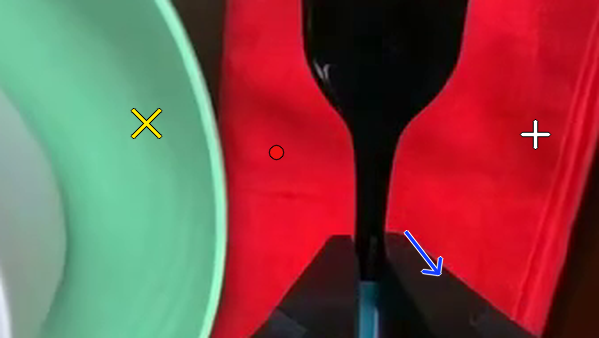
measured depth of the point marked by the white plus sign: 6.6 in
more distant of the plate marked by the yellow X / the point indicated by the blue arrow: the plate marked by the yellow X
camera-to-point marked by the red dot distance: 7.5 in
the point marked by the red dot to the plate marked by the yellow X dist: 1.8 in
